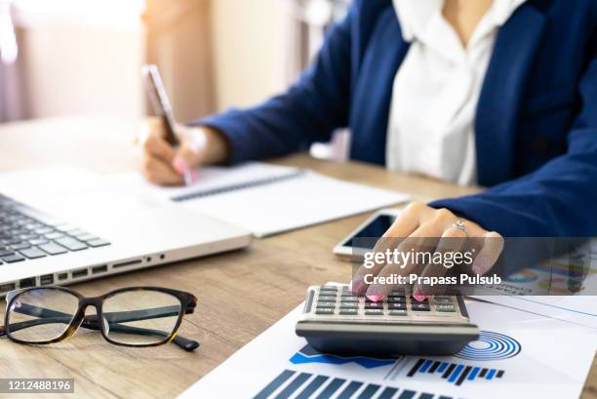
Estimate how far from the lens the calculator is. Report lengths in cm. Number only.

88.3

